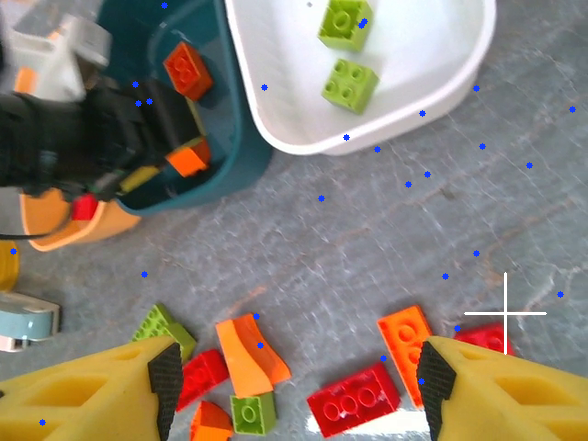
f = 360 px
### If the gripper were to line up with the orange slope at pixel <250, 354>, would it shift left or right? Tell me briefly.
Left!

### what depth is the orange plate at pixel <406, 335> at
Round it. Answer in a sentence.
The depth is 25 centimetres.

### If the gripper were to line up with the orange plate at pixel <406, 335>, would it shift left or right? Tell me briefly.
Right for the orange plate at pixel <406, 335>.

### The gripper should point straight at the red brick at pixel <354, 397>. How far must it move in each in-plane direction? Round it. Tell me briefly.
4 centimetres to the right and 16 centimetres down, roughly.

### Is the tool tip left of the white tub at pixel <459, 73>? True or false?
true

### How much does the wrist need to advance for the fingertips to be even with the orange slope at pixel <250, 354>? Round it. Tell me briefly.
Looks like 15 centimetres.

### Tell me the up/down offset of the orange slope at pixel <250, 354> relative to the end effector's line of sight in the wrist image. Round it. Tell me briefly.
16 centimetres down in the tool frame.

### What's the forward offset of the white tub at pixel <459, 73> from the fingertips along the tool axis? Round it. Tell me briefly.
Roughly 14 centimetres.

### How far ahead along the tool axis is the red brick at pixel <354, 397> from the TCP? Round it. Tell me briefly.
11 centimetres along the approach axis.

